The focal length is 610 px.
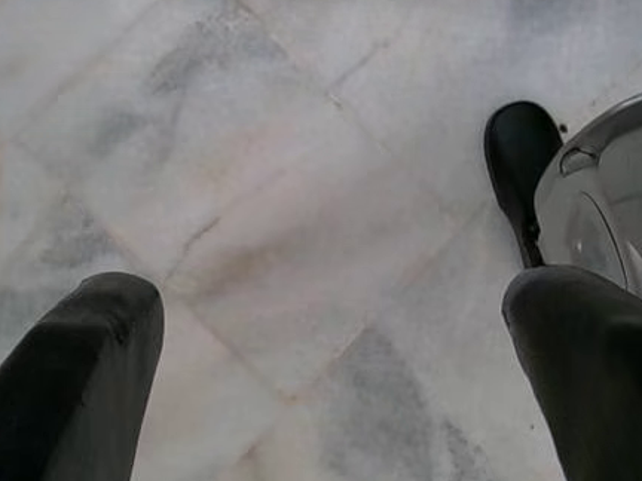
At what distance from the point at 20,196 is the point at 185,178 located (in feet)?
0.64

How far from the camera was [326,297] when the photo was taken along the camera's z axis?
24.74 inches

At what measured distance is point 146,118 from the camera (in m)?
0.62

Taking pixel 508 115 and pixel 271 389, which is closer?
pixel 508 115

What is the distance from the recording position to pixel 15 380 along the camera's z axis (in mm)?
63

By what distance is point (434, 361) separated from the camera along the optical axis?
2.042 ft

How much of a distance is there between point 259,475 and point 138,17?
50.9 centimetres

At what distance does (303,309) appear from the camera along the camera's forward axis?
633 mm

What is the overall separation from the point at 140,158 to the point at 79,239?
11.7cm

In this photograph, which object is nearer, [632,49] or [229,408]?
[632,49]

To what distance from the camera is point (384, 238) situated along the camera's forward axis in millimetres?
612

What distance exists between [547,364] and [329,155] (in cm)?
52.6

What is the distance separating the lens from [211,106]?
61.4 cm

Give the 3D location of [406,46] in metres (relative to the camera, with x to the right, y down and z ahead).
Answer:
(0.081, -0.183, 0.580)

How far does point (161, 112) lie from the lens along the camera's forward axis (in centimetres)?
62.2

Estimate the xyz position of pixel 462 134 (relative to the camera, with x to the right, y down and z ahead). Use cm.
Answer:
(13.6, -10.1, 58.6)

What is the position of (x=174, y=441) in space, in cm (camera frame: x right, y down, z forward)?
(-16.8, 23.2, 67.8)

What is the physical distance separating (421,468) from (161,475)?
0.983 ft

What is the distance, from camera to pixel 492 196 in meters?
0.59

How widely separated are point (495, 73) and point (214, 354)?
1.328 feet
